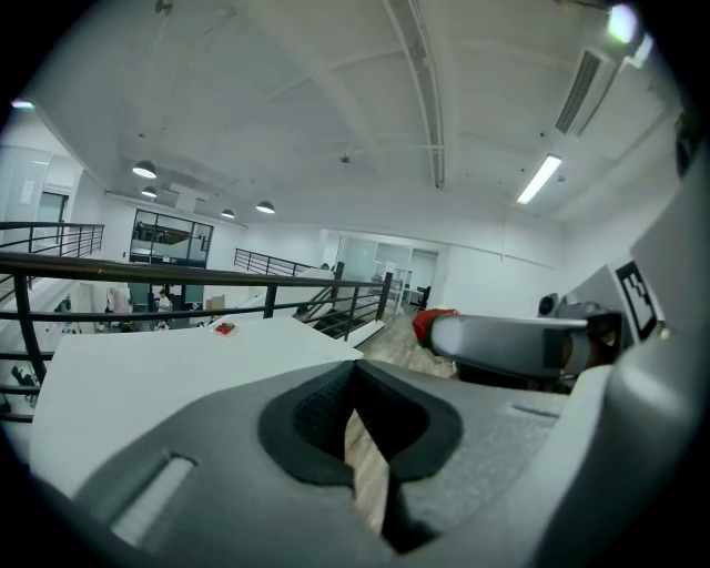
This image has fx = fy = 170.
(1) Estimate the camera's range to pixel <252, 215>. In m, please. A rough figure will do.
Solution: approx. 6.07 metres
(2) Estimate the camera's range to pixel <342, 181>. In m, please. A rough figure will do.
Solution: approx. 4.25 metres
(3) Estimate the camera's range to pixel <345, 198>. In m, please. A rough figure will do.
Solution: approx. 4.24 metres
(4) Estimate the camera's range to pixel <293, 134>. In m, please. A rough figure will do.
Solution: approx. 2.66 metres
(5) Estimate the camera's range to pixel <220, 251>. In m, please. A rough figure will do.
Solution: approx. 6.16 metres
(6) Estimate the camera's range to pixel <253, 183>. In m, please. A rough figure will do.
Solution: approx. 4.60 metres
